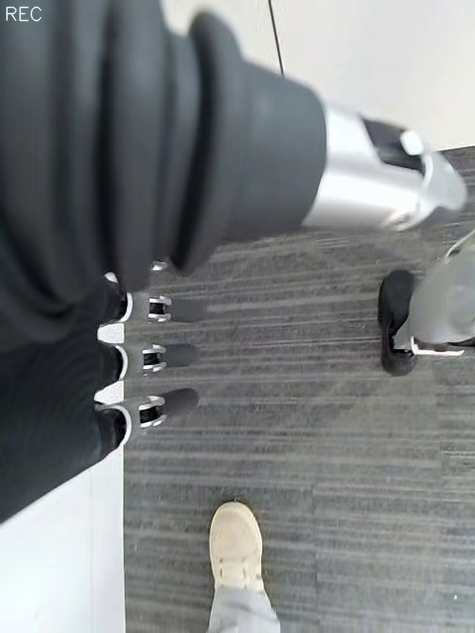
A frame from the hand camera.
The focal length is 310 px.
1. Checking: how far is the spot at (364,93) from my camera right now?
43.6 cm
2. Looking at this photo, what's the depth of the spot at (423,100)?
45.1 cm
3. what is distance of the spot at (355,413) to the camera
59.0 cm
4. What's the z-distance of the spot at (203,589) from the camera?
63.0 cm
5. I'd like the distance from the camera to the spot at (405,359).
56.1 cm
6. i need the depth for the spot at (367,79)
41.1 cm
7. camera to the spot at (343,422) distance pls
59.5 cm
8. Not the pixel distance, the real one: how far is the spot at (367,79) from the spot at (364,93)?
2.6 cm
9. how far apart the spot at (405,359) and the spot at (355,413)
13.9 cm
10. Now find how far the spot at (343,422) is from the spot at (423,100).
55.3 cm
